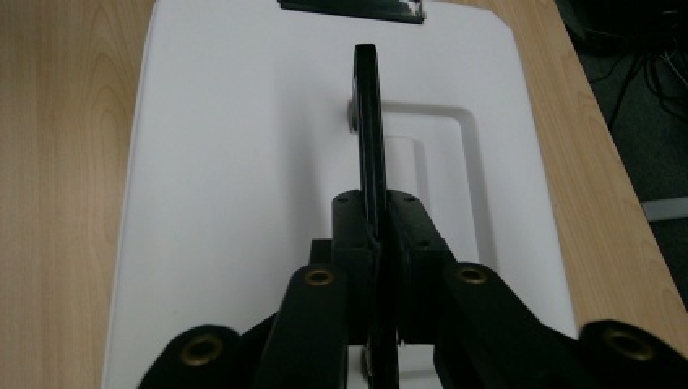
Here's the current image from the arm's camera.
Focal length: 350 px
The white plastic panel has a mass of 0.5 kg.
How far is the spot at column 265, row 57 from the point seen at column 370, row 122? Give it in cm.
8

What depth would a depth sensor at the camera report for the spot at column 80, row 214? Give it in cm.
25

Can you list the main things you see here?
black gripper, thin black object, white plastic panel, wooden table, cables

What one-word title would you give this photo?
Gripper

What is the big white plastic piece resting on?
The white plastic piece is resting on a wooden table.

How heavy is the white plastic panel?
0.5 kg

Less than 4.7 centimeters from the camera: is that where the point seen at column 370, row 122 is?
no

